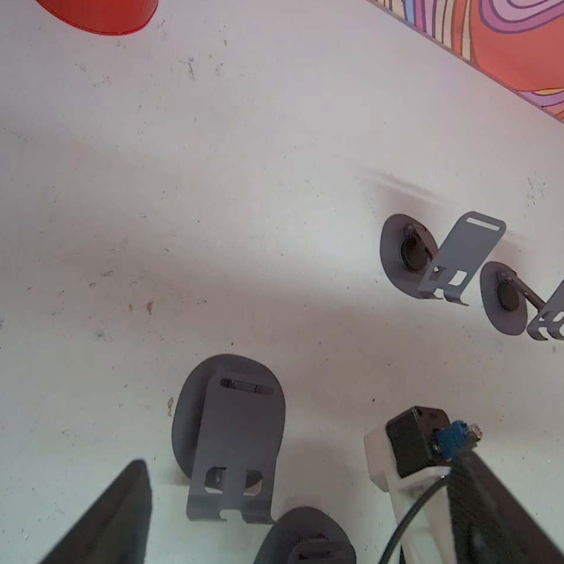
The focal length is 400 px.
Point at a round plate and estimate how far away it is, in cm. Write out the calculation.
Position in the image: (405, 279)
Edge pixels: (403, 292), (412, 218)
Apparent size = sqrt((412 - 403)^2 + (292 - 218)^2) = 75 px
Real size ≈ 7.4 cm
Distance = focal length * real size / apparent size = 400 * 7.4 / 75 = 39.5 cm
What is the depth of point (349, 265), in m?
0.375
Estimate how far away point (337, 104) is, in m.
0.433
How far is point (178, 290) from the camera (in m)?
0.292
